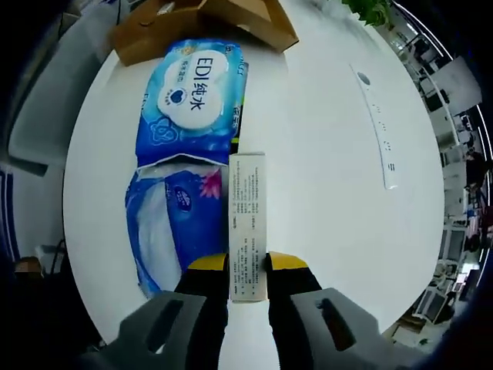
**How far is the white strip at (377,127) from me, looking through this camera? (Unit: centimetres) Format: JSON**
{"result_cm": 22.6}

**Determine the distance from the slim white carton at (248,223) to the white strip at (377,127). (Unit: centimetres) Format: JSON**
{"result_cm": 30.7}

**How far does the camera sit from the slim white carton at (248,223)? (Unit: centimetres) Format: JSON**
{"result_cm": 11.3}

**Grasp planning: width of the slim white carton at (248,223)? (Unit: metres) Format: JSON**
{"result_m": 0.026}

